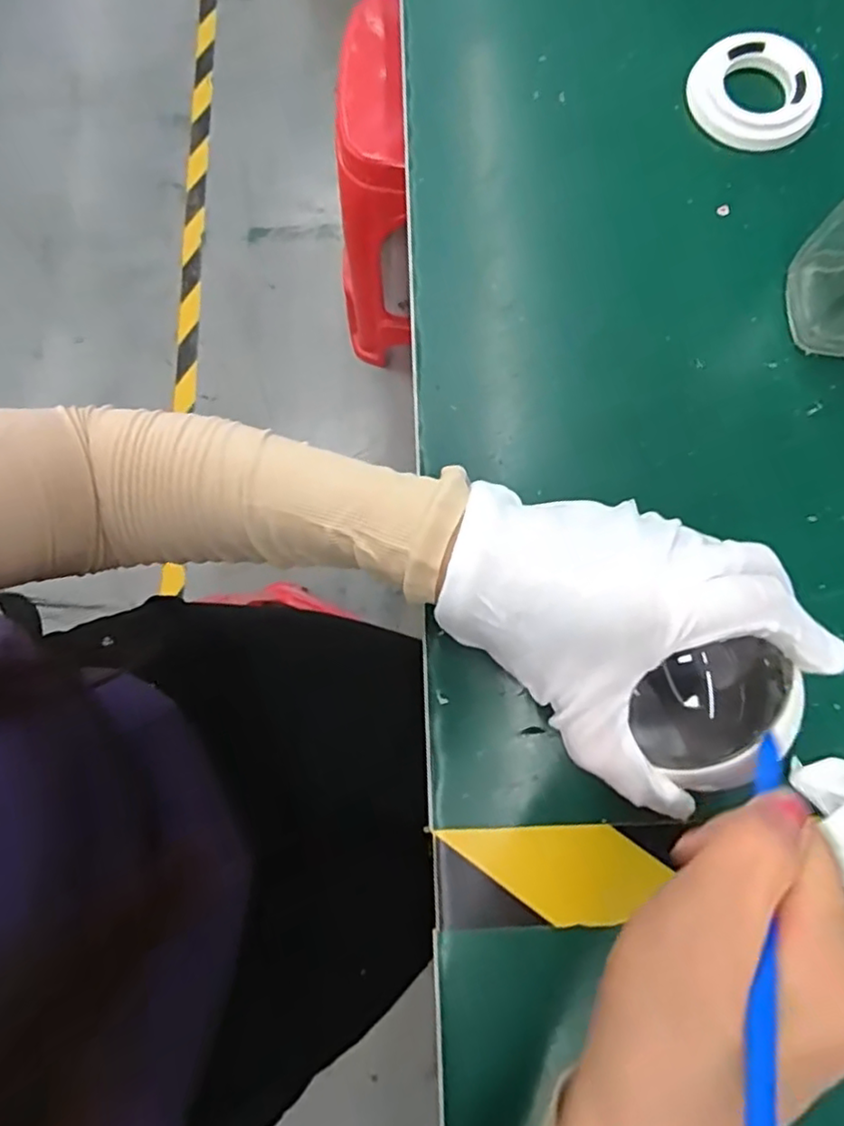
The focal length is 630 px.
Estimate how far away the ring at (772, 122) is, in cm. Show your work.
Opposite edges: (685, 92), (823, 92)
Actual span ≈ 7.9 cm
Span in the image = 823 - 685 = 138 px
Depth = focal length · actual span / span in the image = 630 · 7.9 / 138 = 36.1 cm
